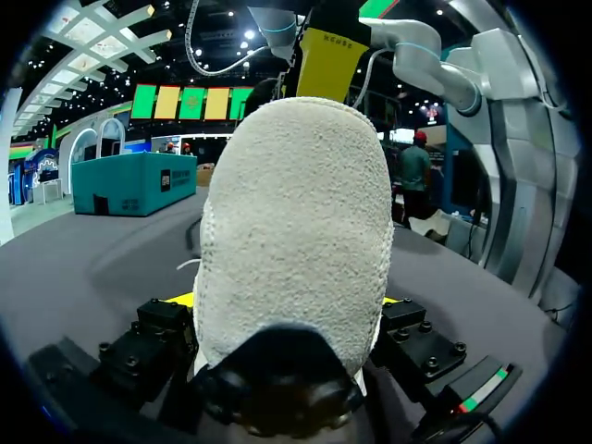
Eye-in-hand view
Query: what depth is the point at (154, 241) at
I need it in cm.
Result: around 23.6 cm
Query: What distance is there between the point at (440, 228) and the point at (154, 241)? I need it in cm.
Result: around 234.0 cm
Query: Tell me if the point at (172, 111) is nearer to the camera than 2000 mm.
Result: no
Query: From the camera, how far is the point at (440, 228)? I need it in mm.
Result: around 1671 mm
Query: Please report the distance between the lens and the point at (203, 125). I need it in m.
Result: around 4.398 m
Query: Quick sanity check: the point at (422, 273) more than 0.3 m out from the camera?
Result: no
